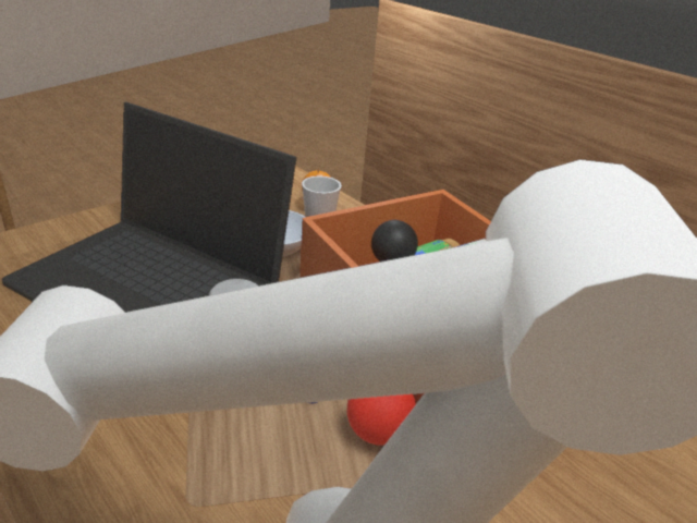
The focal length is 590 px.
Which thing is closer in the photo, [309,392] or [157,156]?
[309,392]

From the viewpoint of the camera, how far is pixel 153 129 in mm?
925

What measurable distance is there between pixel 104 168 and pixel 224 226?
1.94 m

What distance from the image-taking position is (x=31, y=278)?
2.831 ft

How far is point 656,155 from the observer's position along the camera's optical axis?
0.99m

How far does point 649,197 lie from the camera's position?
0.27 meters

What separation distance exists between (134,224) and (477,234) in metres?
0.57

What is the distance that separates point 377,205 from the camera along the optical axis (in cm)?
90.8

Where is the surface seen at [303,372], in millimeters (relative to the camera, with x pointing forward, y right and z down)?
(318, -24, 60)

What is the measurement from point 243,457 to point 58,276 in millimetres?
435

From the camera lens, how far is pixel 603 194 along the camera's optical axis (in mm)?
267

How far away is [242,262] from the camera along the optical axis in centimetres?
90.4

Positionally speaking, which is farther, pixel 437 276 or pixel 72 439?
pixel 72 439

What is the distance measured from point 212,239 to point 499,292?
714mm

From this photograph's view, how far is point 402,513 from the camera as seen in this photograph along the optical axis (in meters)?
0.34

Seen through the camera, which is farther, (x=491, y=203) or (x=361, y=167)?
(x=361, y=167)

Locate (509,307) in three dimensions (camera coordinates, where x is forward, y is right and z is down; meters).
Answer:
(0.258, 0.070, 0.020)

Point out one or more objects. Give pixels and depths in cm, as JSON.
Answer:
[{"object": "laptop", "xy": [178, 218], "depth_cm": 94.9}, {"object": "ball", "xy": [393, 241], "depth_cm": 79.9}, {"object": "cup", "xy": [319, 199], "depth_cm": 101.1}]
